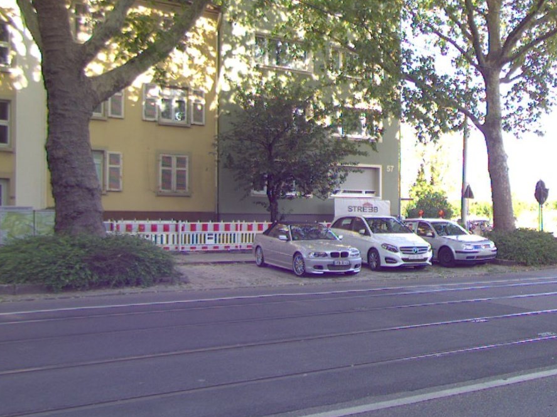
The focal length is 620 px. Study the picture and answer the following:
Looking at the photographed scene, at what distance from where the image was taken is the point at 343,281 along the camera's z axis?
1338cm

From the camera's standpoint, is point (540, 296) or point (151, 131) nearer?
point (540, 296)

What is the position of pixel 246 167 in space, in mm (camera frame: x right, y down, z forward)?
(-1215, -1611, 25482)

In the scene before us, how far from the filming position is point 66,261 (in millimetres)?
13649

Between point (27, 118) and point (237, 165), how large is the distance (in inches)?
333

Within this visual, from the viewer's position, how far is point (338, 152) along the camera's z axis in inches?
1050

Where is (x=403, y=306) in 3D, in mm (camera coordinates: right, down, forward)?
(1887, 1422, 9115)

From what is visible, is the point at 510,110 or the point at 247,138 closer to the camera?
the point at 510,110

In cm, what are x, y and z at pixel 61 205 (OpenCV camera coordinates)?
(-483, -7, 1495)

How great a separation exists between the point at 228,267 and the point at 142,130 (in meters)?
12.4

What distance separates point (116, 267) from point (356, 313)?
22.5 ft

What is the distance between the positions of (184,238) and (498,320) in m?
15.1

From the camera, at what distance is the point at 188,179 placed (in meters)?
28.3

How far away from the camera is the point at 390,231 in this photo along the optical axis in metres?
17.7

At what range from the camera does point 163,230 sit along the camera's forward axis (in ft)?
70.8

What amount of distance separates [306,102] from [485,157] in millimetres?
8183

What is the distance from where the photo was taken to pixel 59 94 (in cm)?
1487

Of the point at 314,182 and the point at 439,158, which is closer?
the point at 314,182

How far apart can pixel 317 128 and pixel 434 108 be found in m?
6.34

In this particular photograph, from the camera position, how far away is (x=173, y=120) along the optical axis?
28.0 meters

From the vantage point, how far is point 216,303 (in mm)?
9982

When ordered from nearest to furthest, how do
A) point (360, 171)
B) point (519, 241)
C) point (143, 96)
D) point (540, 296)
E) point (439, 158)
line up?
point (540, 296) < point (519, 241) < point (143, 96) < point (360, 171) < point (439, 158)

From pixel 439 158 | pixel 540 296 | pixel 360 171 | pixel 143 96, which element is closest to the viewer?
pixel 540 296
